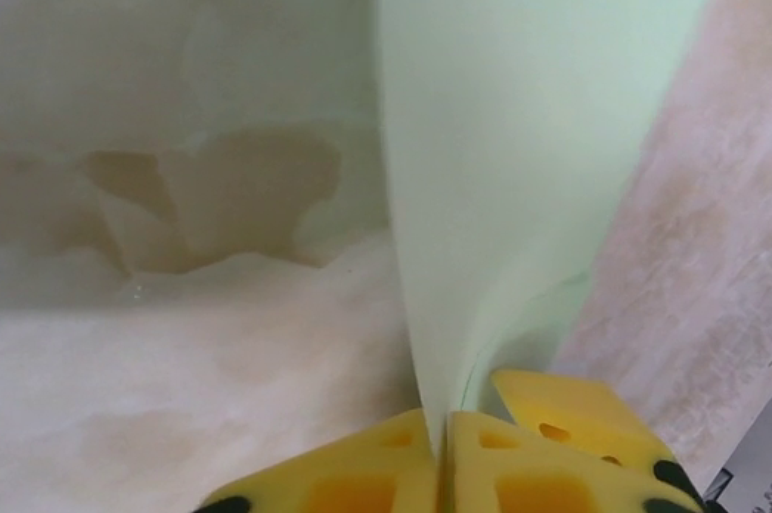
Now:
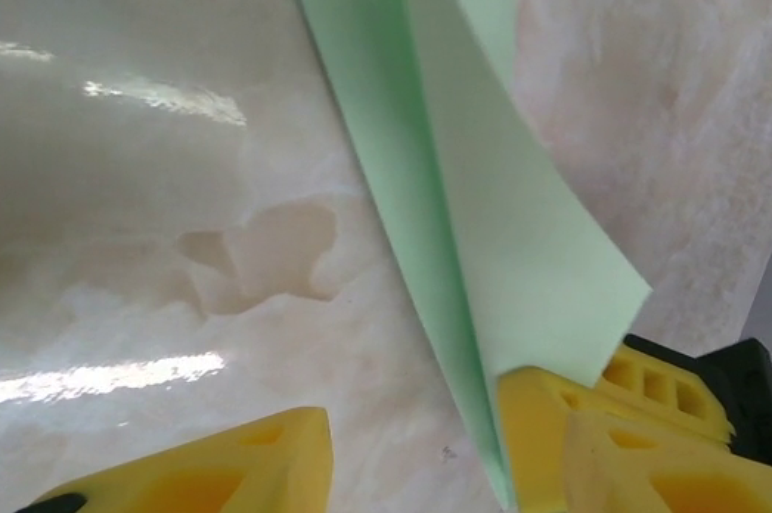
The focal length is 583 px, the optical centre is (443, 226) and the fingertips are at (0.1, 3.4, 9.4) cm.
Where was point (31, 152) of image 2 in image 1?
out of view
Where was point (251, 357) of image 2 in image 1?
[198, 329]
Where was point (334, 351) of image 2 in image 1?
[317, 329]
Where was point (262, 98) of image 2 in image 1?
out of view
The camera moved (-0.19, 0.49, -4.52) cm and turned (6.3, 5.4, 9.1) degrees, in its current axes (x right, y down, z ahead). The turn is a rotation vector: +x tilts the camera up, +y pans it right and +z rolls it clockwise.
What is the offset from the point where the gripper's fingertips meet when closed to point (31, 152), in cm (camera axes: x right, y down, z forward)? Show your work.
Match in image 1: out of view, so can't triangulate
Depth ≈ 9.5 cm
Right of the camera = (x − centre x) × depth ÷ focal length = (31 − 443) × 9.5 ÷ 583 = -6.7 cm
Down from the camera = (y − centre y) × depth ÷ focal length = (152 − 226) × 9.5 ÷ 583 = -1.2 cm
Offset = (right, down, depth) − fingertips = (-6.7, -1.2, 9.5) − (0.1, 3.4, 9.4) = (-6.8, -4.6, 0.1) cm
Between the fingers? no
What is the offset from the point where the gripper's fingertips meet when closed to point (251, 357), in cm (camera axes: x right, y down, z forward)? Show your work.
Match in image 1: (198, 329)
Lens distortion: small
Corrected for the turn = (198, 329) rotated by (-6.3, -5.4, -9.1) degrees = (148, 448)
Disparity in x = 148 − 251 = -103 px
Pixels from centre = 148 − 443 = -295 px
Depth = (focal length × move right − pixels from centre × move ahead) ÷ disparity = (583 × (-0.19) − (-295) × (-4.52)) ÷ (-103) = (-110.77 − 1333.4) ÷ (-103) = -1444.17 ÷ (-103) = 14.0 cm
Right of the camera = (x − centre x) × depth ÷ focal length = (251 − 443) × 14.0 ÷ 583 = -4.6 cm
Down from the camera = (y − centre y) × depth ÷ focal length = (357 − 226) × 14.0 ÷ 583 = 3.1 cm
Offset = (right, down, depth) − fingertips = (-4.6, 3.1, 14.0) − (0.1, 3.4, 9.4) = (-4.7, -0.3, 4.6) cm
Between the fingers? no
